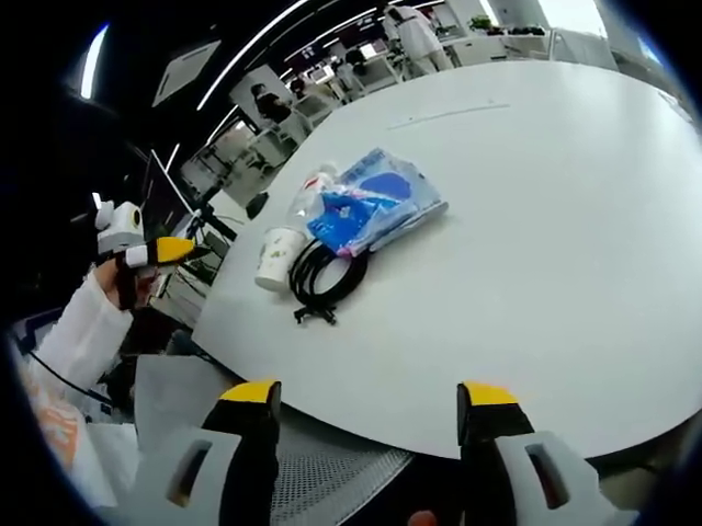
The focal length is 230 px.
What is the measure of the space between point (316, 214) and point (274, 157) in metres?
4.116

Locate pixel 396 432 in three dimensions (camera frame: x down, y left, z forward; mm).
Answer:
(130, -26, 158)

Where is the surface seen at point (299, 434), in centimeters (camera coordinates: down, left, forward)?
(17.3, 7.1, 19.9)

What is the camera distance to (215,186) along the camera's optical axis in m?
4.180

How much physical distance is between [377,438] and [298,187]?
0.545m

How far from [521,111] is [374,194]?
355mm

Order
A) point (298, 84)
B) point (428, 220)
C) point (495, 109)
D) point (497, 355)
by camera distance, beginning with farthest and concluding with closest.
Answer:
point (298, 84)
point (495, 109)
point (428, 220)
point (497, 355)

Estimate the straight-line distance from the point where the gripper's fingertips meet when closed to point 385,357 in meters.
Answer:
0.076

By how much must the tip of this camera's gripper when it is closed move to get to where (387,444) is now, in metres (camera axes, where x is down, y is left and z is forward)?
(0.086, -0.007, 0.027)

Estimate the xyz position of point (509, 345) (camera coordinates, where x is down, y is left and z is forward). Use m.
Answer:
(0.056, -0.113, 0.150)

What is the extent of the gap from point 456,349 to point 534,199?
0.185 m

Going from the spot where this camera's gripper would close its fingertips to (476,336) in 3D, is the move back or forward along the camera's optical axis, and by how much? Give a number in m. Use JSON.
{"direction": "forward", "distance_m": 0.041}

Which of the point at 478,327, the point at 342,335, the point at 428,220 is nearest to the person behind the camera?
the point at 478,327

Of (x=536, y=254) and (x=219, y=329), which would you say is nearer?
(x=536, y=254)

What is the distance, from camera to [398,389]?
0.178 metres

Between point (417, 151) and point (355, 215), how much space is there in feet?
0.622

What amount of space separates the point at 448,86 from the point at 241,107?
5521mm

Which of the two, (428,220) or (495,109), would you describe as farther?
(495,109)

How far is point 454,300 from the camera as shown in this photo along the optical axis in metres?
0.196

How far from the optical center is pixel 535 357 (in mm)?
133

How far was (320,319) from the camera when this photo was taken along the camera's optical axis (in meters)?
0.266

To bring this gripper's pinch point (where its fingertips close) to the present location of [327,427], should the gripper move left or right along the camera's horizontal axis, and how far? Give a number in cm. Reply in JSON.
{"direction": "left", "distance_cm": 5.0}

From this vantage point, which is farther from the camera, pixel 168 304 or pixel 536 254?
pixel 168 304

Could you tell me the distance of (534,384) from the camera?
12.3 cm

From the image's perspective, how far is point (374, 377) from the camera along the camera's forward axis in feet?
0.643

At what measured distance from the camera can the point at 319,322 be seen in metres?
0.263

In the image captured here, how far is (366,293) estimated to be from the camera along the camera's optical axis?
0.826 feet
